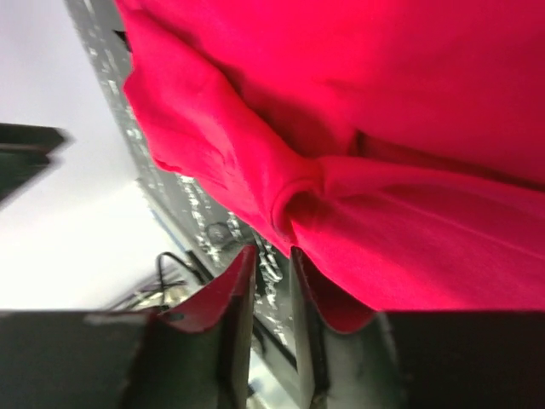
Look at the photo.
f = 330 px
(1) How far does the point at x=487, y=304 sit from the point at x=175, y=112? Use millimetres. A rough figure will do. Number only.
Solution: 184
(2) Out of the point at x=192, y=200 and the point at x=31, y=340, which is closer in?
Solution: point at x=31, y=340
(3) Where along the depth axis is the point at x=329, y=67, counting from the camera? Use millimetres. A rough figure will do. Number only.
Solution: 111
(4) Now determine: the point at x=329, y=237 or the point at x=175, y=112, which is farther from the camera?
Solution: point at x=175, y=112
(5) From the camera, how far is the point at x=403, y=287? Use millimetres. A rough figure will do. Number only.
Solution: 138
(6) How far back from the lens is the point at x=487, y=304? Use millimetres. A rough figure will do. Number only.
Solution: 111
